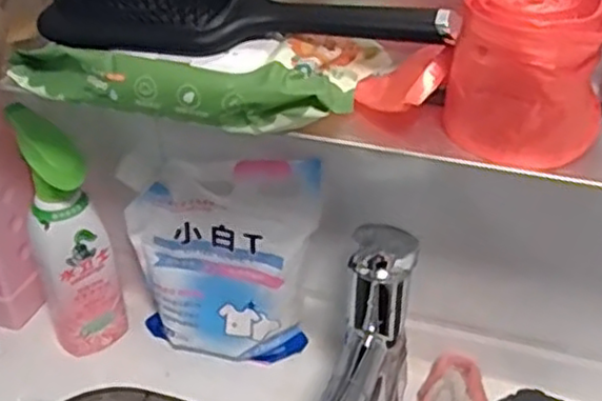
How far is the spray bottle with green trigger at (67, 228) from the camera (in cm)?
64.2
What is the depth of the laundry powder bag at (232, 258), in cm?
61.7
